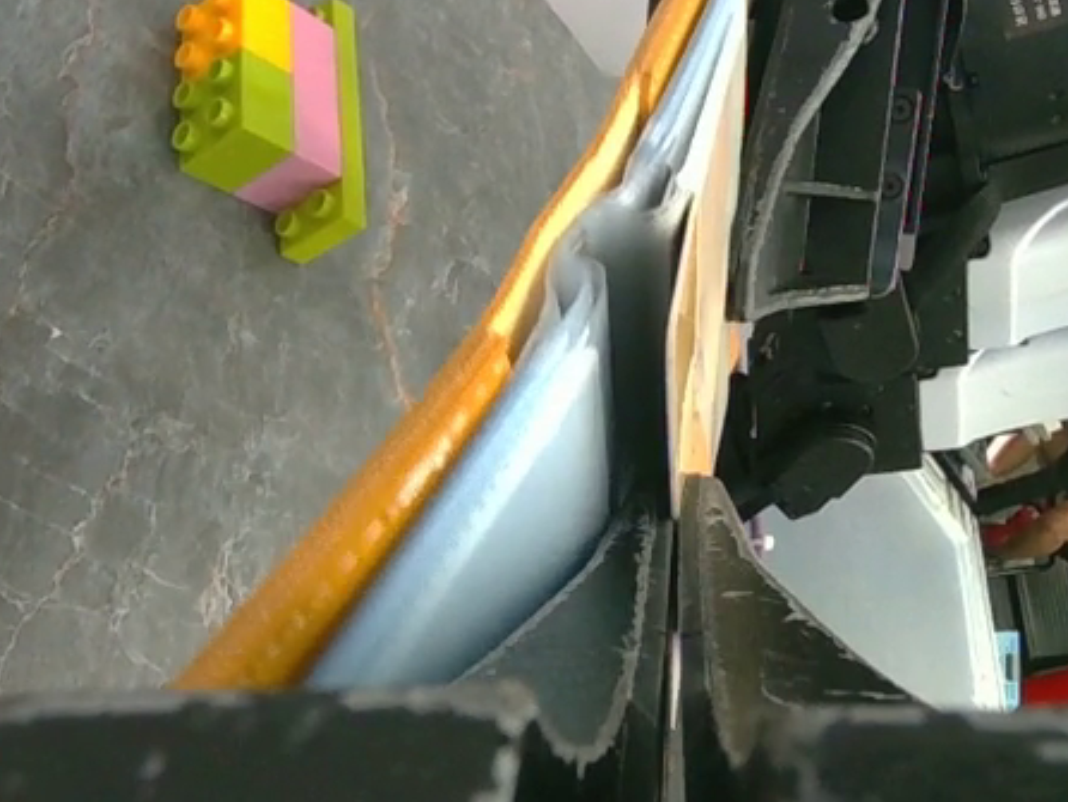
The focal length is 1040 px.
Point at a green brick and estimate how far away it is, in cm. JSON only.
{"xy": [231, 137], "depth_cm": 31.5}
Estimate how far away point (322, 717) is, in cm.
3.3
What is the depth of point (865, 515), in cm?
75.7
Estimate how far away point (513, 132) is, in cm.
52.0
